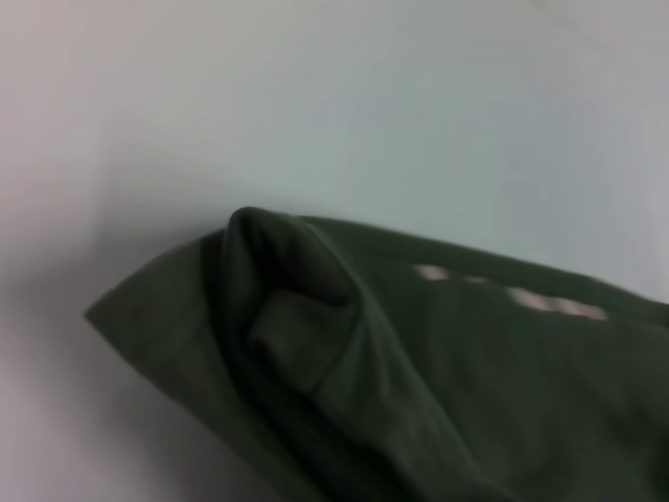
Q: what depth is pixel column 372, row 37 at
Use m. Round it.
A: That's 0.33 m.
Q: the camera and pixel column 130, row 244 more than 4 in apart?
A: Yes
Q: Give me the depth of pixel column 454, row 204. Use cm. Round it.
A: About 34 cm.
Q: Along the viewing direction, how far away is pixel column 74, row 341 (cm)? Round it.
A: The camera is 20 cm from pixel column 74, row 341.
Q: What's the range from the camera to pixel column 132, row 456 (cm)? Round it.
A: It's about 21 cm away.
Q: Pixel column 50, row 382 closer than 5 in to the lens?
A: No
